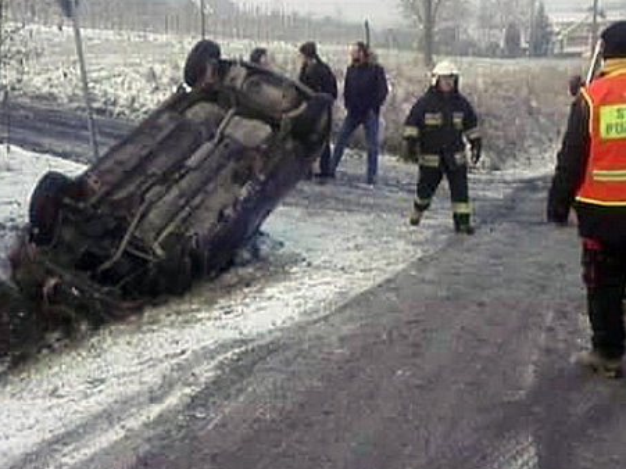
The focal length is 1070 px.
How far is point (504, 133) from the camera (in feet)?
63.7

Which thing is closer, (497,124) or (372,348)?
(372,348)

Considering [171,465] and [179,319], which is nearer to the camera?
[171,465]

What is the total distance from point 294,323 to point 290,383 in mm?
1068

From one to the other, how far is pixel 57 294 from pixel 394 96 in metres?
12.9

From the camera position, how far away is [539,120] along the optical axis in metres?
22.8

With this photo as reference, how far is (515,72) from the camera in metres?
30.7

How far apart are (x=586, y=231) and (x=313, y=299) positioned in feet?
7.30

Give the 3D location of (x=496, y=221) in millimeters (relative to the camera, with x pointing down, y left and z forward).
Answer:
(-131, -1812, 10627)

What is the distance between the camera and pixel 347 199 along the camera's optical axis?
38.1 ft

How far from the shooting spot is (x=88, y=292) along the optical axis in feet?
23.0

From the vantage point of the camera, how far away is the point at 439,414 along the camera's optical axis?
493cm

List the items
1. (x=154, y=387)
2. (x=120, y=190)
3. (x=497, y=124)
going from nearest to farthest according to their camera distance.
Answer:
1. (x=154, y=387)
2. (x=120, y=190)
3. (x=497, y=124)

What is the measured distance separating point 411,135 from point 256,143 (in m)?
1.98

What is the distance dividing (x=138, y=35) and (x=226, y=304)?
37994 mm

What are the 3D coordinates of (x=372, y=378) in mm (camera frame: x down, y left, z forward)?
(720, -299, 5384)

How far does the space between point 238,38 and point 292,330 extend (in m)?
46.2

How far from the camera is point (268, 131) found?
27.1ft

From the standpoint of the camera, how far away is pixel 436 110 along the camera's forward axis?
9619 millimetres

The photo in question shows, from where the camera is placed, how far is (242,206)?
25.1 feet

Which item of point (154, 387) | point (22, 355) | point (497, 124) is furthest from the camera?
point (497, 124)

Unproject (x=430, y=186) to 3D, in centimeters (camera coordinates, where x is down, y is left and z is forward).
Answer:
(-44, -108, 981)

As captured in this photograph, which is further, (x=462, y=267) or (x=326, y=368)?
(x=462, y=267)
